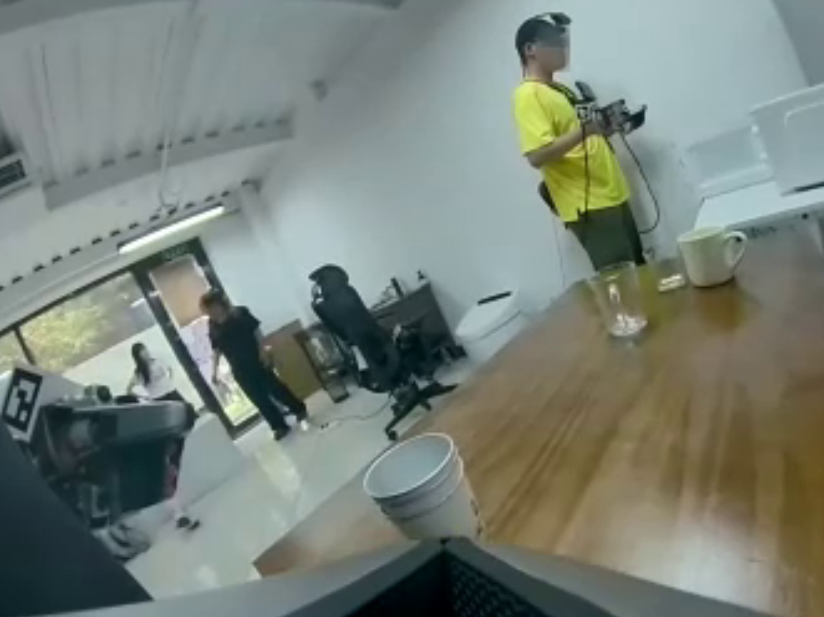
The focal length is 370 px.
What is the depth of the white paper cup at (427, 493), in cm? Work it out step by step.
True size ≈ 6.6 cm
Edges: (378, 510), (468, 480)
Size in pixels = √((468 − 378)² + (510 − 480)²) = 95 px
Distance = focal length × true size ÷ size in pixels = 370 × 6.6 ÷ 95 = 25.7 cm
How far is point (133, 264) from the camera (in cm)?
383.9
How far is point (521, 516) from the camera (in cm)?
31.8
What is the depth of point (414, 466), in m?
0.287
